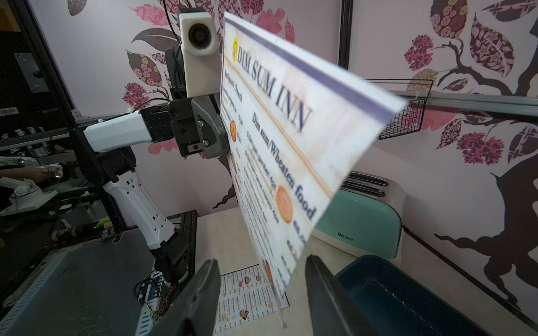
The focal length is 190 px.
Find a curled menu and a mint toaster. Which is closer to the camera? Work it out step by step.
Curled menu: at (305, 116), depth: about 6.5 cm
Mint toaster: at (359, 224), depth: about 53.6 cm
Depths: 6.5 < 53.6
Answer: curled menu
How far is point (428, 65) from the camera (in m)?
0.534
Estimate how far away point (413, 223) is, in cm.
66.3
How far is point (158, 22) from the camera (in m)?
0.618
